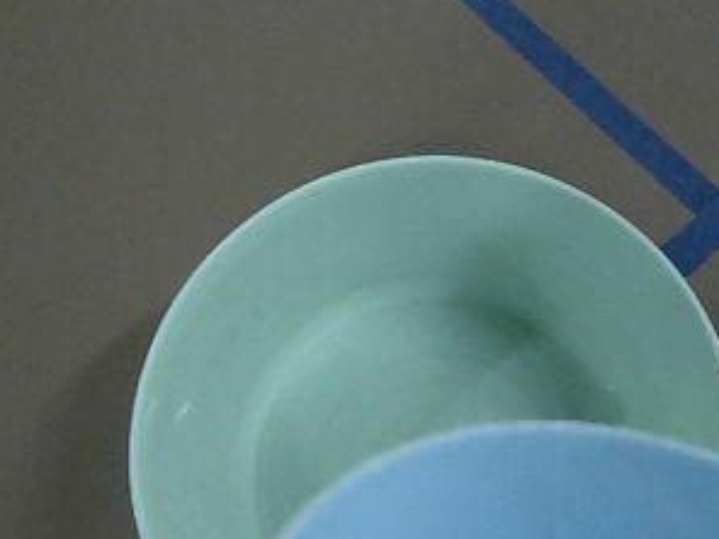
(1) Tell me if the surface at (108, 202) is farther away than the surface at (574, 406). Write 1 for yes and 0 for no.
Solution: 1
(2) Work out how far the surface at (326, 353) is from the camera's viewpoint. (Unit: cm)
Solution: 26.5 cm.
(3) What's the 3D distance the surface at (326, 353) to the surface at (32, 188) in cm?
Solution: 9.3 cm.
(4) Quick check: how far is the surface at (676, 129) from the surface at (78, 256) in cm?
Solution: 15.7 cm.
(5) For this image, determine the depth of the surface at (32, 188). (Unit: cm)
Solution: 29.8 cm.
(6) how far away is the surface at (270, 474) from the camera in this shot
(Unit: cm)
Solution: 25.6 cm.
